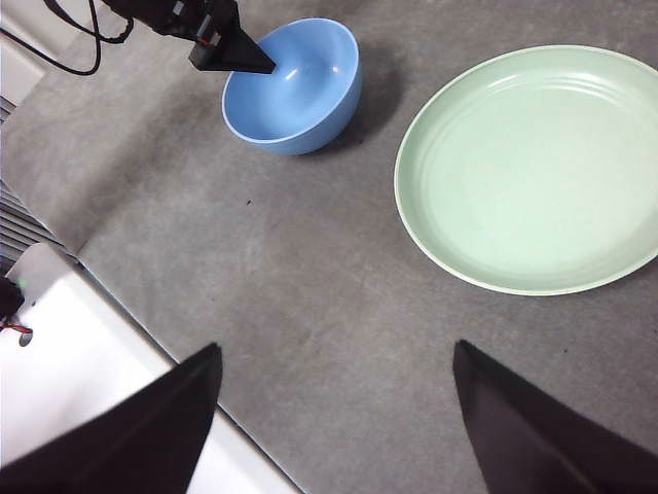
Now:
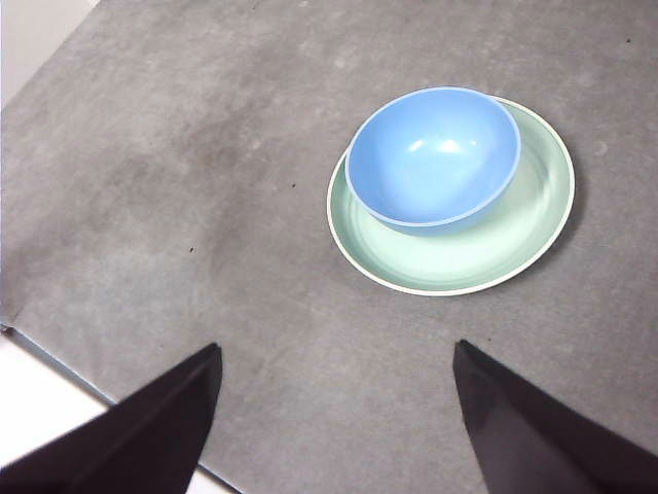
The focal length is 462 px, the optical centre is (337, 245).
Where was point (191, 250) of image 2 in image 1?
[249, 203]
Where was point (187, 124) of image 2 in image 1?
hidden
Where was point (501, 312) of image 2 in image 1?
[585, 320]
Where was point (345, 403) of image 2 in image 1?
[391, 393]
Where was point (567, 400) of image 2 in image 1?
[648, 436]
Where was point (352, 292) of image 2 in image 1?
[412, 272]
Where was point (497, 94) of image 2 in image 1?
[619, 49]
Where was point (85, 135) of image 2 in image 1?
[154, 66]
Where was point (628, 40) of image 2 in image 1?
out of view
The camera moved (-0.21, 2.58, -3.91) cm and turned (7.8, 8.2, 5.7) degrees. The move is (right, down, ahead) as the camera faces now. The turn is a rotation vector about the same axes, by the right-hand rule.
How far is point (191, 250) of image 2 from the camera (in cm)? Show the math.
Match in image 1: (249, 203)
Lens distortion: small
Without the rotation = (249, 203) rotated by (-7.8, -8.2, -5.7) degrees = (178, 278)
Disparity in y = 278 - 250 = 28 px
Pixels from centre = 278 - 245 = 33 px
Depth = (focal length * move down - pixels from centre * move ahead) / disparity = (462 * 2.58 - 33 * (-3.91)) / 28 = (1191.96 - (-129.03)) / 28 = 1320.99 / 28 = 47.2 cm
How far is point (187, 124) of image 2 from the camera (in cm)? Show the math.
Match in image 1: hidden, so can't triangulate
Estimated depth ~ 56.3 cm
